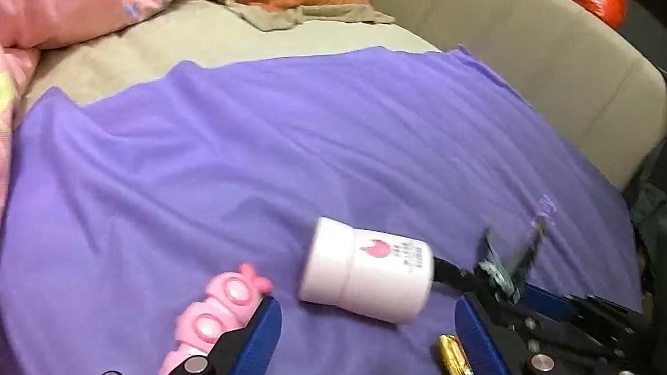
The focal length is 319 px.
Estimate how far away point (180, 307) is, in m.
0.14
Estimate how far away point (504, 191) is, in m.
0.34
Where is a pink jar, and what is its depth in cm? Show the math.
Pixel: (369, 276)
Endpoints: (306, 257), (431, 288)
Span in pixels = √((431 - 306)² + (288 - 257)²) = 129 px
Actual span ≈ 6.8 cm
Distance from the camera = focal length × actual span / span in pixels = 319 × 6.8 / 129 = 16.8 cm
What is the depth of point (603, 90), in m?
0.56
